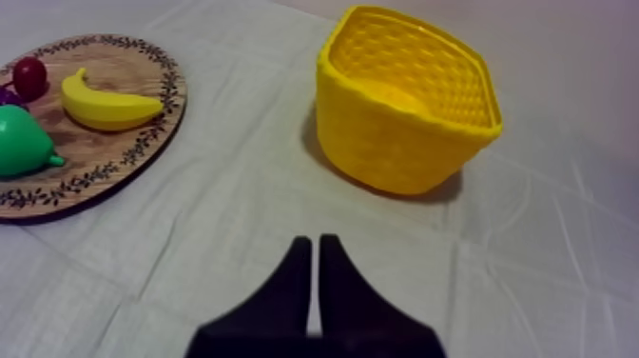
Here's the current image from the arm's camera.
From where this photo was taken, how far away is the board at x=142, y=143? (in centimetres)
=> Depth: 31.3 cm.
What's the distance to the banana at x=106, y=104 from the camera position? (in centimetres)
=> About 29.8 cm from the camera.
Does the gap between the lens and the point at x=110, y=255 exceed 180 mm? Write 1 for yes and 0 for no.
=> 1
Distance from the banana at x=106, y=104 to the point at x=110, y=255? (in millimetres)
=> About 146 mm apart.
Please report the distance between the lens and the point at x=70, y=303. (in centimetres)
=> Around 21.1 cm.
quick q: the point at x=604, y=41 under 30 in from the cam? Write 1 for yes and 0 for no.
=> 1
